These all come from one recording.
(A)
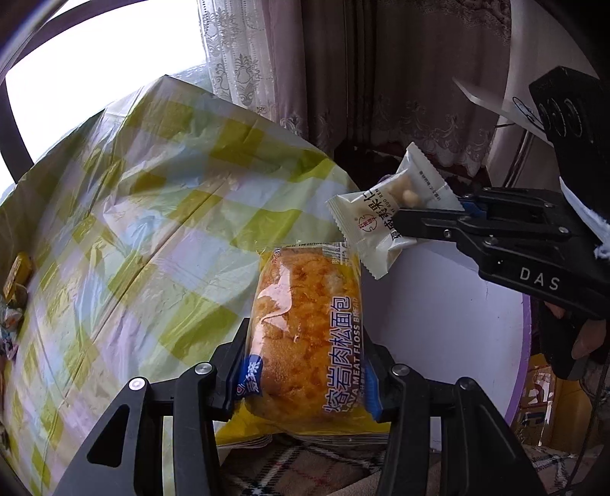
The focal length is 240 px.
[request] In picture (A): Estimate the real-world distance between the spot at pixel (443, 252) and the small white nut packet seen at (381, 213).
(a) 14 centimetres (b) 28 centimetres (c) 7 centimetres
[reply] (b) 28 centimetres
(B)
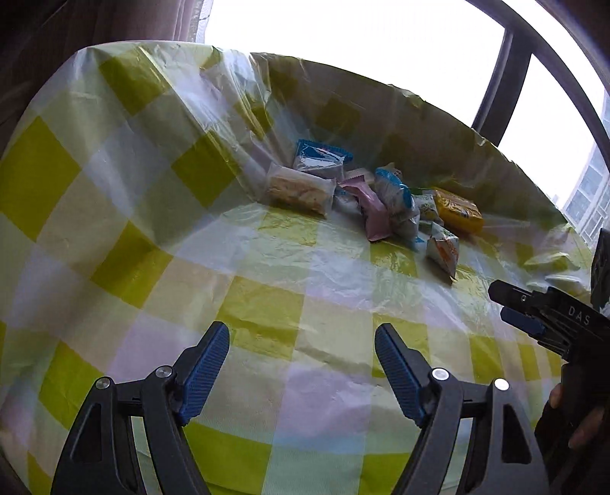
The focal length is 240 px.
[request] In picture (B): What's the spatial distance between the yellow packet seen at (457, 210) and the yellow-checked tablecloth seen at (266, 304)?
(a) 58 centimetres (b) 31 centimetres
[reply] (b) 31 centimetres
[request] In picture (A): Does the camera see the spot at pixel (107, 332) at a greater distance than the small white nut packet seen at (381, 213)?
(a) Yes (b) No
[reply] (a) Yes
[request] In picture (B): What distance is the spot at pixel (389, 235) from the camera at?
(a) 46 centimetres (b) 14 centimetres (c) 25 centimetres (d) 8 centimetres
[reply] (c) 25 centimetres
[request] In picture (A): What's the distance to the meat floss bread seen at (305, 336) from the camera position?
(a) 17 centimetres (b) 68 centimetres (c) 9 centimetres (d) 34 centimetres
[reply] (c) 9 centimetres
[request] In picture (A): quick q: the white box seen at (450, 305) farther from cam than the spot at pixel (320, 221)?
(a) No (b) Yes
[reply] (b) Yes
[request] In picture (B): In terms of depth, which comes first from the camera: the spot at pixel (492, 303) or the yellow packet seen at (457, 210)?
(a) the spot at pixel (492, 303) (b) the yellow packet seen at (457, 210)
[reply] (a) the spot at pixel (492, 303)
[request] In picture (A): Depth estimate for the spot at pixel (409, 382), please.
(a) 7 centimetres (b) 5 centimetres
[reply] (a) 7 centimetres
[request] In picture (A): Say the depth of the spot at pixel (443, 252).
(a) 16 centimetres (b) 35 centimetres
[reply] (b) 35 centimetres
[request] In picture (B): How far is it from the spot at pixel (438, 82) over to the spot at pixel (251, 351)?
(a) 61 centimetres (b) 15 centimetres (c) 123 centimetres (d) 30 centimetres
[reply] (a) 61 centimetres
